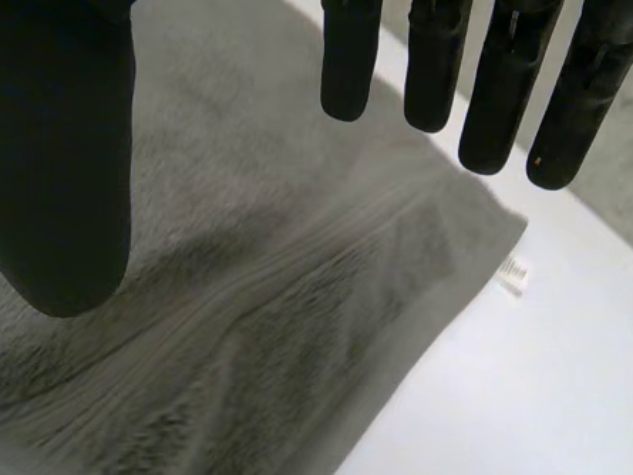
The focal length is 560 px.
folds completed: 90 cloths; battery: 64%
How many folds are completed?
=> 90 cloths have been folded.
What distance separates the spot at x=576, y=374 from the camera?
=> 34.1 cm
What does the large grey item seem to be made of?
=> Fabric
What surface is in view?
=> It is a smooth, plain white surface.
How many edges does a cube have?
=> Twelve edges
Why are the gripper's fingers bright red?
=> They aren't red; the gripper's fingers are black.
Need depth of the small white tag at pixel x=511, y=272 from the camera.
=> 40.2 cm
